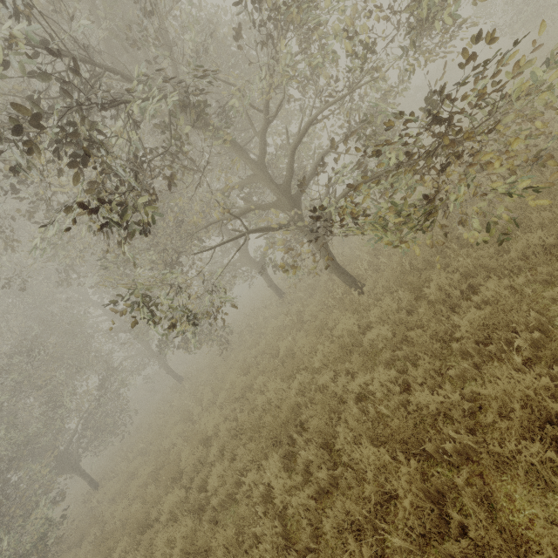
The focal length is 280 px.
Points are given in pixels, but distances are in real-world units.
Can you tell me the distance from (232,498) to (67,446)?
39.3ft

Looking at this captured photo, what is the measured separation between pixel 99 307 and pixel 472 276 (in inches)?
757

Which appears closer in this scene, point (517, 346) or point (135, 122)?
point (517, 346)

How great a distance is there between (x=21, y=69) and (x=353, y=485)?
5953 mm

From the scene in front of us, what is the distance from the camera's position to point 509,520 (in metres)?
2.53

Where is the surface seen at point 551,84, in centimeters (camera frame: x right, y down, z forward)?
(319, -228, 327)

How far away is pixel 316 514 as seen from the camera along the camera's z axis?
12.8ft

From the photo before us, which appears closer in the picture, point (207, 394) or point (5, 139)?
point (5, 139)

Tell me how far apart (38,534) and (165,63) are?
589 inches

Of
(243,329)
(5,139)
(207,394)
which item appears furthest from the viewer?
(243,329)

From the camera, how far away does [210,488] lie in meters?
6.02

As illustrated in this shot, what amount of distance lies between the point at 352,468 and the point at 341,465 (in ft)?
0.83

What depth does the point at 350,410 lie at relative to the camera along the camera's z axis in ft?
15.6

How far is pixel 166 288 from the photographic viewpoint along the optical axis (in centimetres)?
626

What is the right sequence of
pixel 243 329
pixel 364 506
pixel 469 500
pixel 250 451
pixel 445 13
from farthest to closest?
1. pixel 243 329
2. pixel 250 451
3. pixel 445 13
4. pixel 364 506
5. pixel 469 500

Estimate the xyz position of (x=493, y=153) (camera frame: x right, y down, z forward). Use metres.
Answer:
(2.60, -1.53, 3.39)

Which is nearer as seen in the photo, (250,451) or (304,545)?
(304,545)

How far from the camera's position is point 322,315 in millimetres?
8258

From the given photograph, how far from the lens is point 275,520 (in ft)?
13.7

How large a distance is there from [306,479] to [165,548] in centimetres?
309

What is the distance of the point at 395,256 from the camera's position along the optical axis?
7.26 metres

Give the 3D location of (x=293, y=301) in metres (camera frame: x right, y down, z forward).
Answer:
(0.63, 0.97, 12.20)

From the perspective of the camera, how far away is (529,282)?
166 inches
